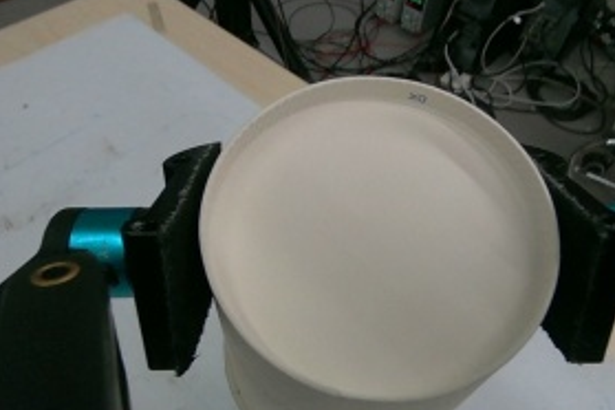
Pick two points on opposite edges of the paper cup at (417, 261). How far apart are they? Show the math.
Physical size ≈ 6.1 cm
Edges: (217, 303), (556, 233)
Size in the image = √((556 - 217)² + (303 - 233)²) = 346 px
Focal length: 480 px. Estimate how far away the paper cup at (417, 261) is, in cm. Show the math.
Depth = focal length × physical size / size in the image = 480 × 6.1 / 346 = 8.5 cm
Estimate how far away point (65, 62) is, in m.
0.472
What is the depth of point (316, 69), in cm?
154.2
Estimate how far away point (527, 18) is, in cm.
143.1
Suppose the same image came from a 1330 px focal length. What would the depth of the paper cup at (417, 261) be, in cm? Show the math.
Depth = focal length × physical size / size in the image = 1330 × 6.1 / 346 = 23.4 cm
